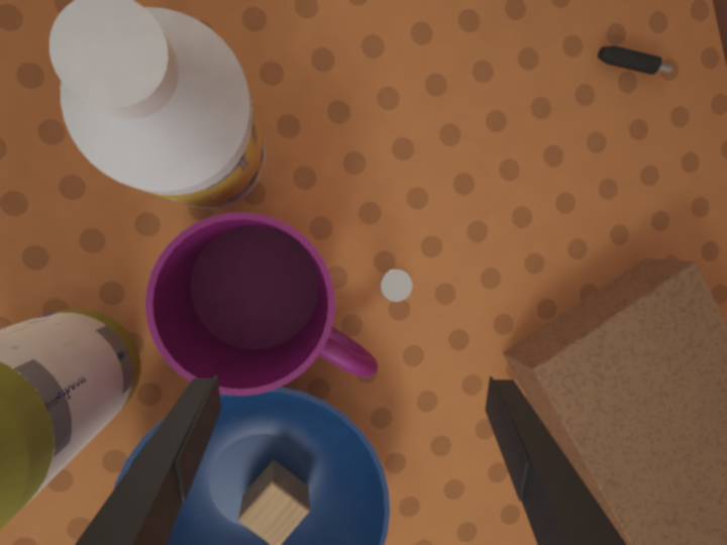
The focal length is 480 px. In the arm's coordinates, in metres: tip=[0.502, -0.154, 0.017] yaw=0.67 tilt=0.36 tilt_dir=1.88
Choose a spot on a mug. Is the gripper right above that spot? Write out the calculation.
Mug: at (246, 306)
Where the gripper would land: (332, 340)
Error right in the picture: about -0.046 m
Error up in the picture: about 0.008 m
Picture right, in the arm's axes = (cos(yaw), sin(yaw)) = (cos(0.67), sin(0.67)) = (0.784, 0.621)
Picture up, in the arm's axes = (-sin(yaw), cos(yaw)) = (-0.621, 0.784)
Move = error right * picture right + error up * picture up = -0.046 * (0.784, 0.621) + 0.008 * (-0.621, 0.784) = (-0.041, -0.022) m
Target = tip + move = (0.502, -0.154) + (-0.041, -0.022) = (0.461, -0.176) m
Distance to move = sqrt((-0.041)^2 + (-0.022)^2) = 0.047 m
Lined up (within 0.02 m)? 0.047 >= 0.02, so no
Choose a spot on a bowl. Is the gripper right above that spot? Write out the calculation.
Bowl: at (302, 452)
Where the gripper would land: (332, 340)
Error right in the picture: about -0.012 m
Error up in the picture: about -0.083 m
Picture right, in the arm's axes = (cos(yaw), sin(yaw)) = (cos(0.67), sin(0.67)) = (0.784, 0.621)
Picture up, in the arm's axes = (-sin(yaw), cos(yaw)) = (-0.621, 0.784)
Move = error right * picture right + error up * picture up = -0.012 * (0.784, 0.621) + (-0.083) * (-0.621, 0.784) = (0.042, -0.073) m
Target = tip + move = (0.502, -0.154) + (0.042, -0.073) = (0.544, -0.227) m
Distance to move = sqrt(0.042^2 + (-0.073)^2) = 0.084 m
Lined up (within 0.02 m)? 0.084 >= 0.02, so no
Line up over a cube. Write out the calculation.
Cube: at (275, 504)
Where the gripper would land: (332, 340)
Error right in the picture: about -0.029 m
Error up in the picture: about -0.099 m
Picture right, in the arm's axes = (cos(yaw), sin(yaw)) = (cos(0.67), sin(0.67)) = (0.784, 0.621)
Picture up, in the arm's axes = (-sin(yaw), cos(yaw)) = (-0.621, 0.784)
Move = error right * picture right + error up * picture up = -0.029 * (0.784, 0.621) + (-0.099) * (-0.621, 0.784) = (0.039, -0.096) m
Target = tip + move = (0.502, -0.154) + (0.039, -0.096) = (0.541, -0.250) m
Distance to move = sqrt(0.039^2 + (-0.096)^2) = 0.104 m
Lined up to begin with (within 0.02 m)? 0.104 >= 0.02, so no
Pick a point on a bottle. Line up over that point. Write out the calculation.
Bottle: at (157, 102)
Where the gripper would land: (332, 340)
Error right in the picture: about -0.058 m
Error up in the picture: about 0.088 m
Picture right, in the arm's axes = (cos(yaw), sin(yaw)) = (cos(0.67), sin(0.67)) = (0.784, 0.621)
Picture up, in the arm's axes = (-sin(yaw), cos(yaw)) = (-0.621, 0.784)
Move = error right * picture right + error up * picture up = -0.058 * (0.784, 0.621) + 0.088 * (-0.621, 0.784) = (-0.100, 0.033) m
Target = tip + move = (0.502, -0.154) + (-0.100, 0.033) = (0.402, -0.121) m
Distance to move = sqrt((-0.100)^2 + 0.033^2) = 0.105 m
Lined up to begin with (within 0.02 m)? 0.105 >= 0.02, so no
